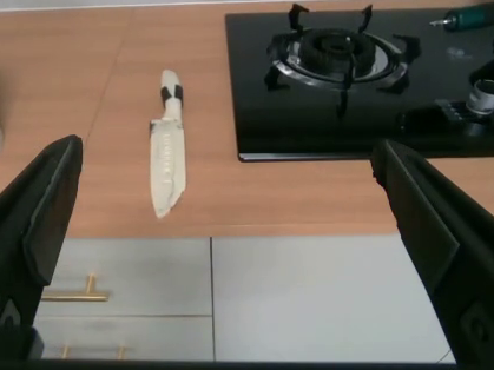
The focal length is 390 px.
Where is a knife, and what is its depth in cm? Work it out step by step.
Location: (168, 158)
Endpoints: (150, 143), (184, 143)
Size in pixels = 184 − 150 = 34 px
Real size ≈ 4.0 cm
Distance from the camera = focal length × real size / size in pixels = 390 × 4.0 / 34 = 45.9 cm
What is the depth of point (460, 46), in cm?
60.7
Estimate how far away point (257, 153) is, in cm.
44.5
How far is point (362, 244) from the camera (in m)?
0.445
